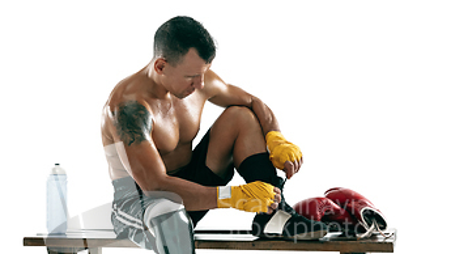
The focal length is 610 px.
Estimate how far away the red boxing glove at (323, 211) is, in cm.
217.6
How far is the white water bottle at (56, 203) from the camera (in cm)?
247.1
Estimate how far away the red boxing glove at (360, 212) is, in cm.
215.1
